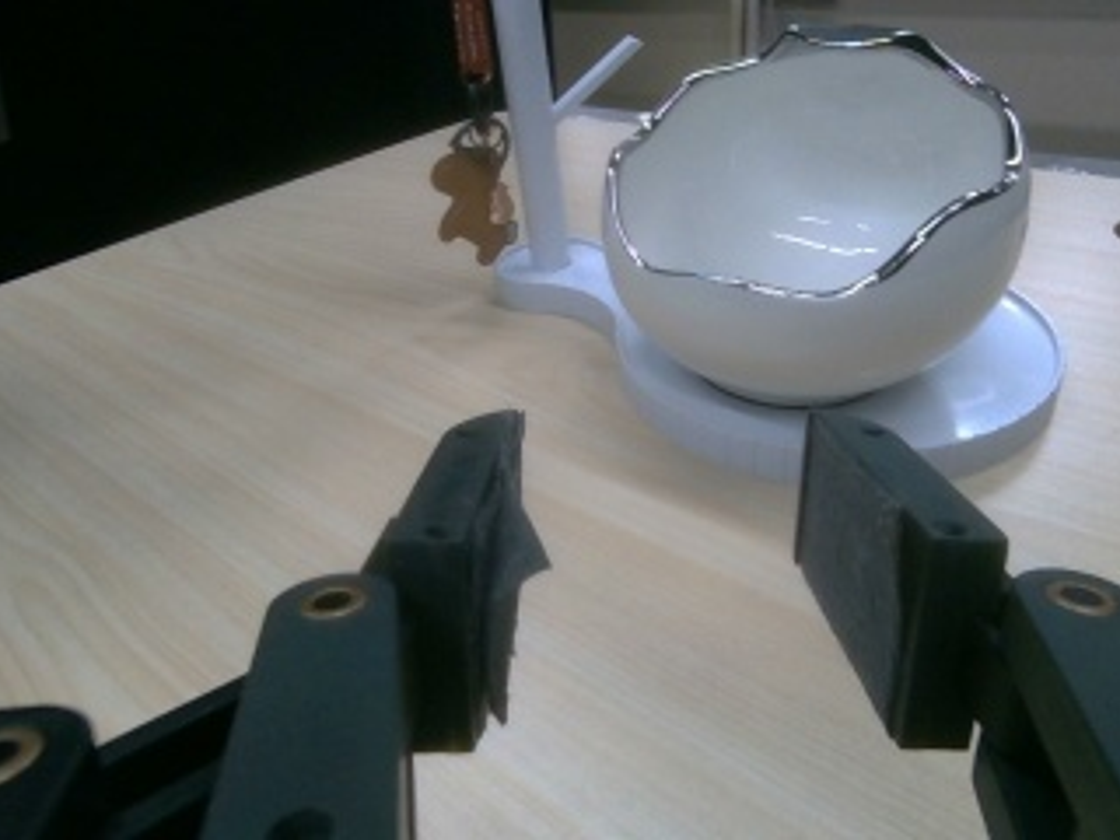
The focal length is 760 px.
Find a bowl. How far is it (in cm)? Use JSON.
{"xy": [820, 176], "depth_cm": 28.9}
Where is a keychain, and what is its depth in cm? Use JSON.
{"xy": [477, 222], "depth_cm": 37.9}
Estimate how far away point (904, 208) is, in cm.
27.7
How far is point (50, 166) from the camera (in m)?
0.59
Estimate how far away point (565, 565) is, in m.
0.23
